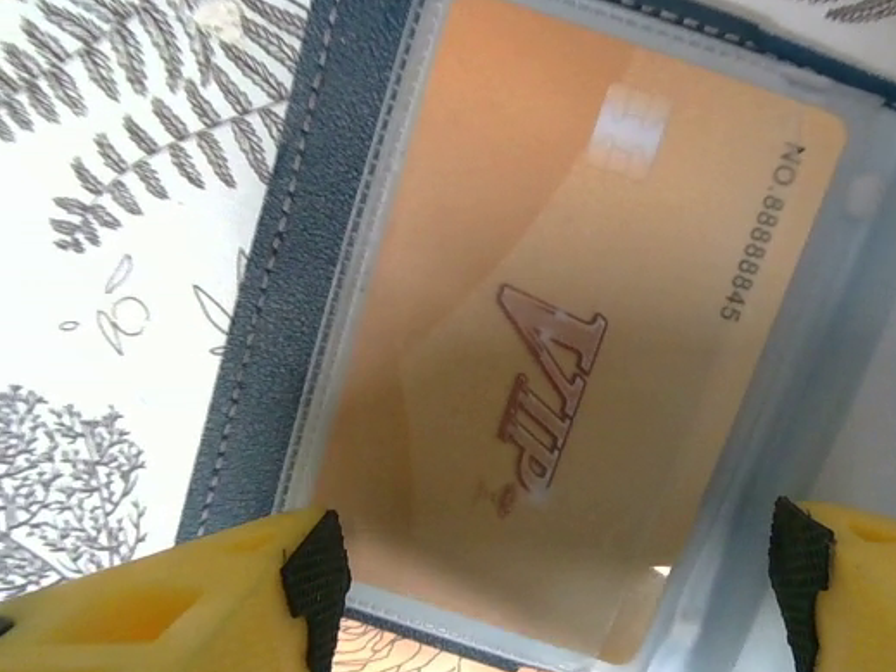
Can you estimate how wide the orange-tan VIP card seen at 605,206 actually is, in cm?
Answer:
Approximately 5.4 centimeters.
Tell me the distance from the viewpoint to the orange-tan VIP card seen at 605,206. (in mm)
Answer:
Approximately 90 millimeters.
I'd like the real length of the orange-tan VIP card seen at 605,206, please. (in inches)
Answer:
Approximately 3.4 inches.
